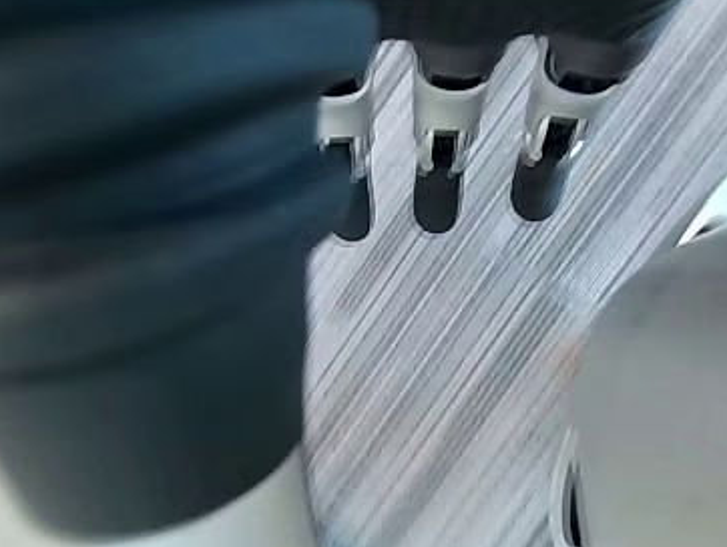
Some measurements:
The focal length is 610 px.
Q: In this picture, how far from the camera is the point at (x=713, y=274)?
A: 0.15 meters
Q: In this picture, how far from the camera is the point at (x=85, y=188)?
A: 0.05 meters
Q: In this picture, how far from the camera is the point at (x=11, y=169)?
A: 0.05 meters
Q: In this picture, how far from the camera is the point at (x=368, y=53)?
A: 0.07 meters
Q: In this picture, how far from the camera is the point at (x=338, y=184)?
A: 0.07 meters
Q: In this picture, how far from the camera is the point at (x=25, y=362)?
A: 0.06 meters
